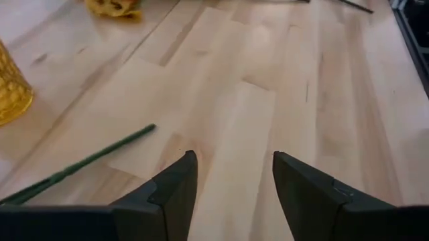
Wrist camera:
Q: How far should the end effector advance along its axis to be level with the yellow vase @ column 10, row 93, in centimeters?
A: 8.0 centimeters
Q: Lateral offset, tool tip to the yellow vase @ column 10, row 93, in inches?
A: 7.2 inches left
